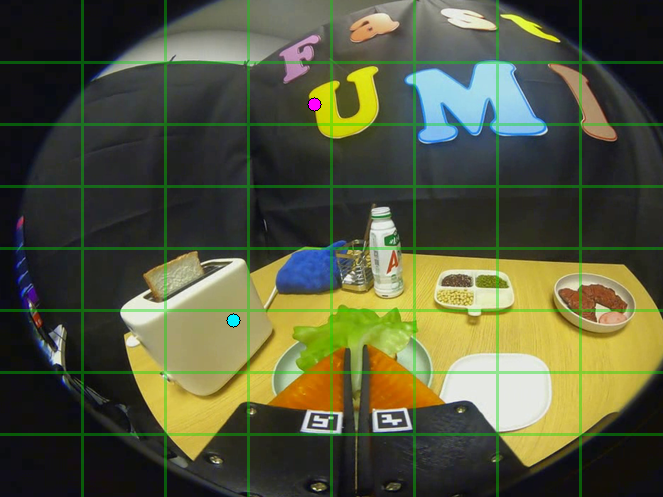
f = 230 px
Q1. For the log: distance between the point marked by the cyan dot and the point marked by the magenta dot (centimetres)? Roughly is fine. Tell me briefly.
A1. Roughly 88 centimetres in a straight line.

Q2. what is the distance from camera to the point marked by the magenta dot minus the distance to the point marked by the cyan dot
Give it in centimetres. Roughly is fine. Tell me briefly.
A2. Approximately 44 centimetres.

